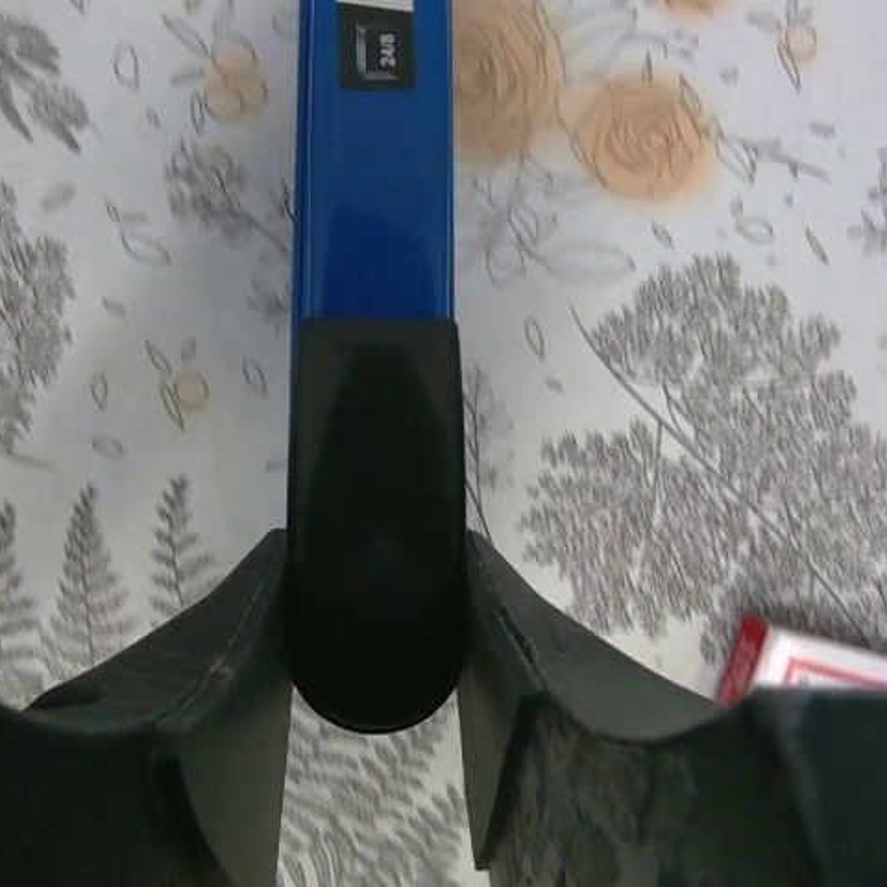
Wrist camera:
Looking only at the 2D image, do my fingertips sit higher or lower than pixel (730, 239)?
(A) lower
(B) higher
(A)
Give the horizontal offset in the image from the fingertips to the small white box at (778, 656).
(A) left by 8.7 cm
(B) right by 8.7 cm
(B)
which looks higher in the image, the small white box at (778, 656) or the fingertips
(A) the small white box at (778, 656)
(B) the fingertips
(B)
